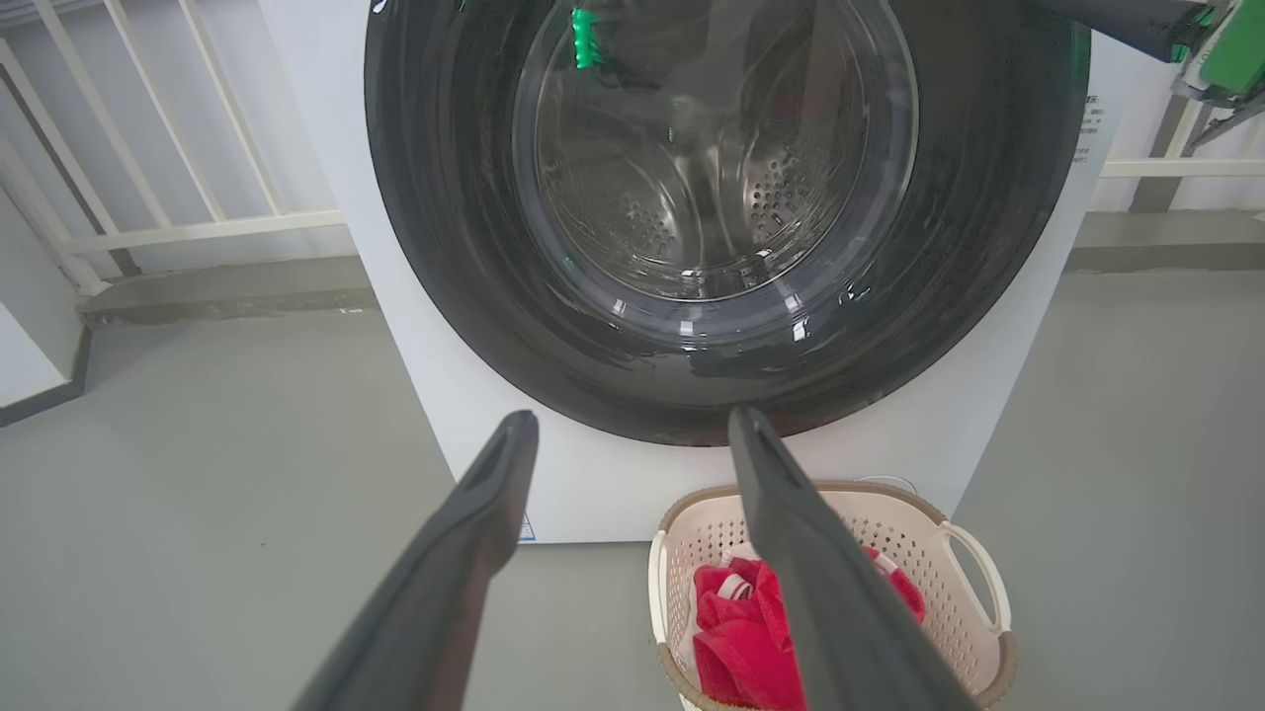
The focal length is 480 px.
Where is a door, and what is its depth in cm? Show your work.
Location: (445, 246)
Edge pixels: (392, 223), (1046, 223)
Apparent size = 1046 - 392 = 654 px
Physical size: about 48.9 cm
Distance = focal length * physical size / apparent size = 480 * 48.9 / 654 = 35.9 cm
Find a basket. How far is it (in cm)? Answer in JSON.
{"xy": [940, 582], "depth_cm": 47.8}
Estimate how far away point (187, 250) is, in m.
1.469
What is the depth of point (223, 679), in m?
0.569
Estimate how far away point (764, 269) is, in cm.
44.7
